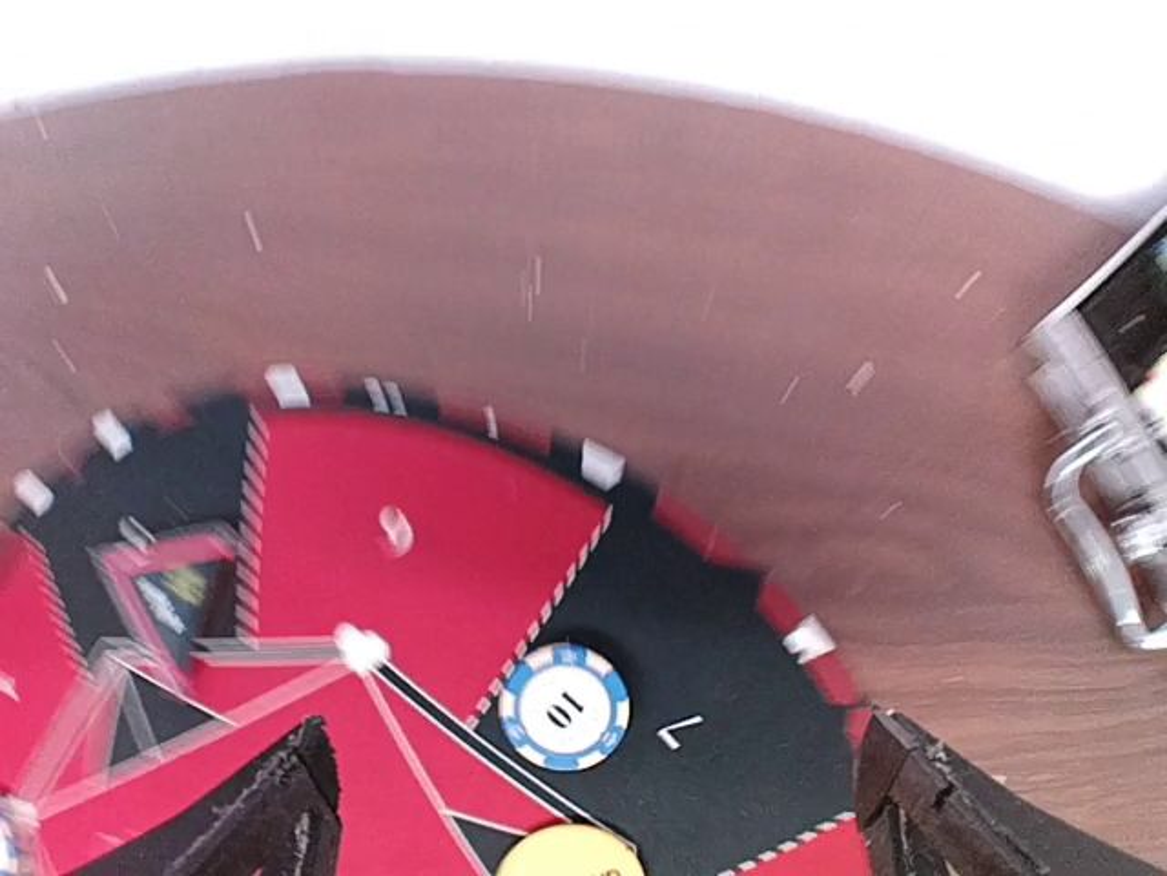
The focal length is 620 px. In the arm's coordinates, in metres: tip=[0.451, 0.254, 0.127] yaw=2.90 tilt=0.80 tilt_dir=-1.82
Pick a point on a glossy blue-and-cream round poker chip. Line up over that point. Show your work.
Glossy blue-and-cream round poker chip: at (566, 707)
Going straight down, the gripper lands at: (600, 722)
Error right in the image: about -0.010 m
Error up in the image: about 0.005 m
Image right, in the arm's axes = (cos(yaw), sin(yaw)) = (cos(2.90), sin(2.90)) = (-0.971, 0.239)
Image up, in the arm's axes = (-sin(yaw), cos(yaw)) = (-0.239, -0.971)
Move = error right * image right + error up * image up = -0.010 * (-0.971, 0.239) + 0.005 * (-0.239, -0.971) = (0.009, -0.007) m
New position = tip + move = (0.451, 0.254) + (0.009, -0.007) = (0.460, 0.247) m
Length of the move = sqrt(0.009^2 + (-0.007)^2) = 0.011 m
Lined up before moving (within 0.02 m)? 0.011 < 0.02, so yes
